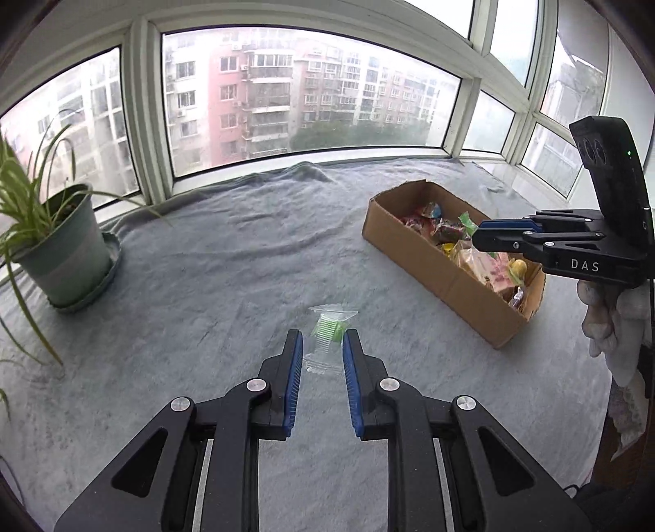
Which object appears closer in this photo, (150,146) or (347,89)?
(150,146)

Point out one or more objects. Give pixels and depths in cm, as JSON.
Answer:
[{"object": "rumpled grey blanket", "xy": [229, 262], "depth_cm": 29.9}]

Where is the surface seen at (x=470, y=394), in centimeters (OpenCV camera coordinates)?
(15.5, 12.8, 20.8)

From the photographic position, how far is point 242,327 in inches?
9.48

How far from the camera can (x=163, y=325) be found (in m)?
0.227

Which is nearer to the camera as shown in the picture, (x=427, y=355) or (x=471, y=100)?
(x=427, y=355)

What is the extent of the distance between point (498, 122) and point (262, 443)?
1.425 metres

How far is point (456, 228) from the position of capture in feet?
1.141

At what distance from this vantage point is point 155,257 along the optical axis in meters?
0.290

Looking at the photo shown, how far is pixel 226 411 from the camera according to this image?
0.065 meters

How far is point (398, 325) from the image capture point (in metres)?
0.263

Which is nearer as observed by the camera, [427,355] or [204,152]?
[427,355]

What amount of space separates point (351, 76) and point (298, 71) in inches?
5.21

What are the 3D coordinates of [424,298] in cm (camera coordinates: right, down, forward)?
(12.6, 3.2, 29.4)

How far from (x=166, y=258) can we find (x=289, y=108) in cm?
37.0

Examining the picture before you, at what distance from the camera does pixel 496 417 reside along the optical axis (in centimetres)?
18.7

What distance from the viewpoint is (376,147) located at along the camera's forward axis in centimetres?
61.7

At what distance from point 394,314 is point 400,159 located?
0.524 metres
